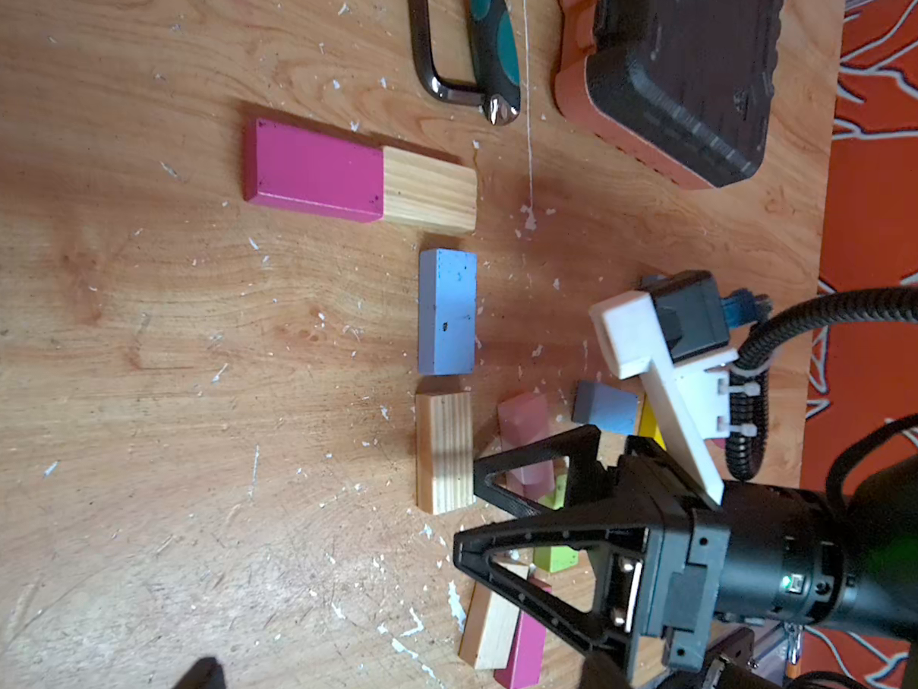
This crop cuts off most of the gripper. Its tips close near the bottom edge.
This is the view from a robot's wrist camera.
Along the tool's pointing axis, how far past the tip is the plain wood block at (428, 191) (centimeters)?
20 cm in the pointing direction.

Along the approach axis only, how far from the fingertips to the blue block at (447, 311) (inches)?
Looks like 7 in.

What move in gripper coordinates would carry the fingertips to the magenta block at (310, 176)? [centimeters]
The TCP reaches the magenta block at (310, 176) after a tool-frame translation of 4 cm left, 7 cm up and 16 cm forward.

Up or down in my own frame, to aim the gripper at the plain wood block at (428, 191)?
For pointing at the plain wood block at (428, 191), the required vertical shift in gripper coordinates is up.

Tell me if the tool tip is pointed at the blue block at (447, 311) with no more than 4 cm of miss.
Yes.

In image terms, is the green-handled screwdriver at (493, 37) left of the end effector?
No.

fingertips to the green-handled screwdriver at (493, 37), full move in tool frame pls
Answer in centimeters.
It's 5 cm right, 12 cm up and 25 cm forward.

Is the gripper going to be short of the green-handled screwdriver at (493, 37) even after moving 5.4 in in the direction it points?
Yes.

